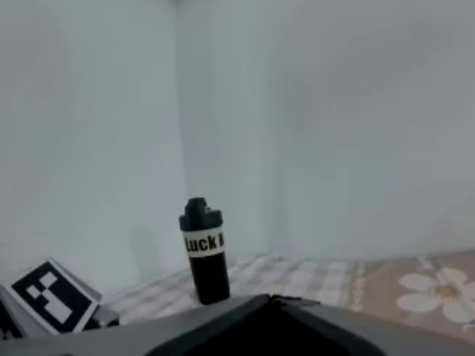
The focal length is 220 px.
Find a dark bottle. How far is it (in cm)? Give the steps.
Position in the image: (201, 224)
Edges: (187, 254), (224, 246)
Size in pixels = √((224 - 187)² + (254 - 246)²) = 38 px
Real size ≈ 7.5 cm
Distance from the camera = focal length × real size / size in pixels = 220 × 7.5 / 38 = 43.4 cm
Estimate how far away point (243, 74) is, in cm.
65.9
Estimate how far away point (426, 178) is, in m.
0.461
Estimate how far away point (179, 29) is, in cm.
78.2
